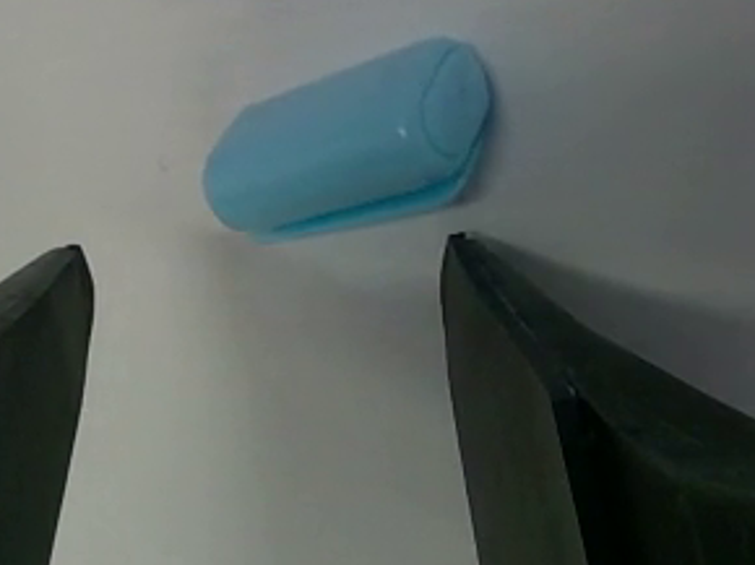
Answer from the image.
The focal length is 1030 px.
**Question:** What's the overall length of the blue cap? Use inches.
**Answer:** 1.8in.

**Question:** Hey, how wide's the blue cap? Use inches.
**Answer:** 0.8in.

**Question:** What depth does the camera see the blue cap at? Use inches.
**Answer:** 5.3in.

